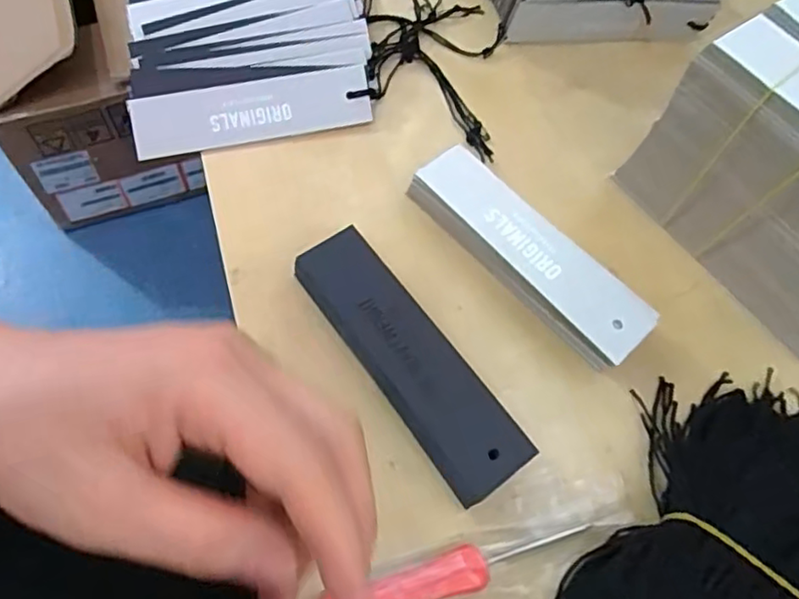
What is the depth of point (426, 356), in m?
0.266
